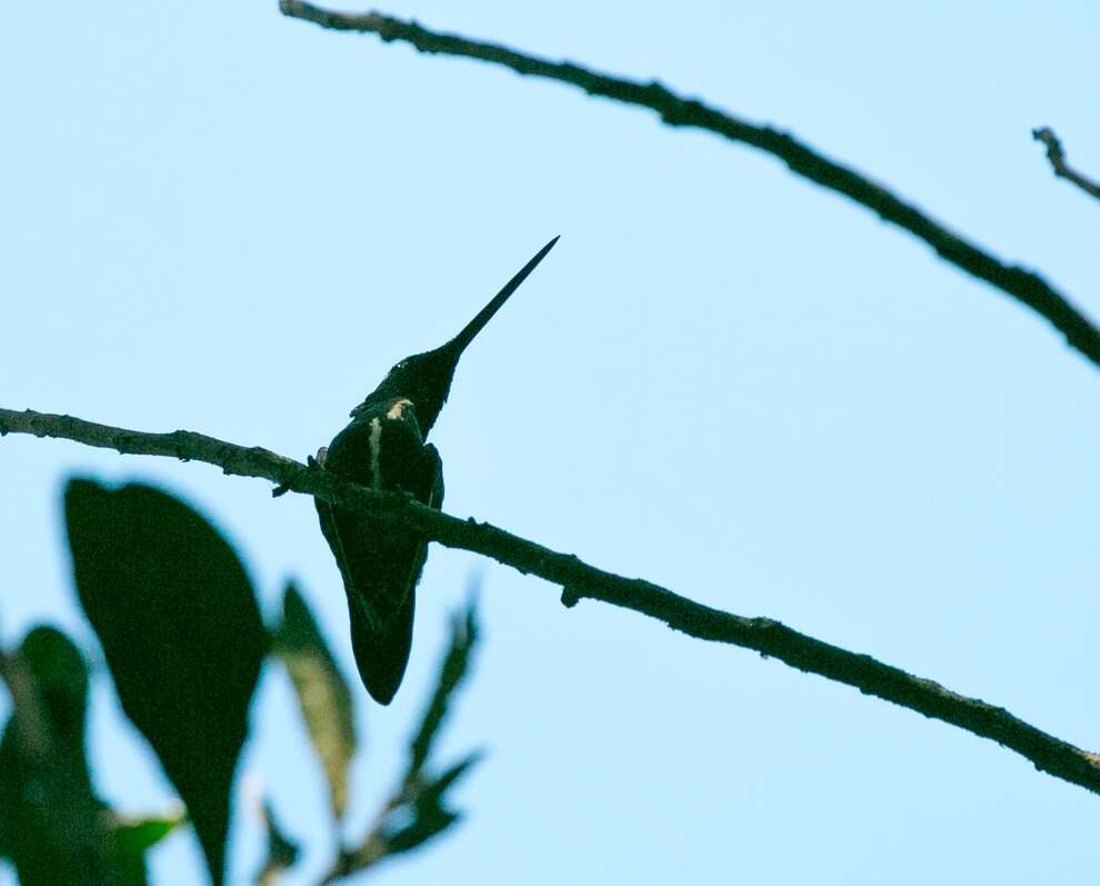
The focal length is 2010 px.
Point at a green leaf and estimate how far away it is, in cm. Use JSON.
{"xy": [171, 637], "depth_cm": 39.6}
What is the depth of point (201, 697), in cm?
39.5
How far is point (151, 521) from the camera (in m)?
0.395
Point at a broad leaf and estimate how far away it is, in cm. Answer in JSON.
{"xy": [318, 693], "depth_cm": 41.0}
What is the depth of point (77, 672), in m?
0.392
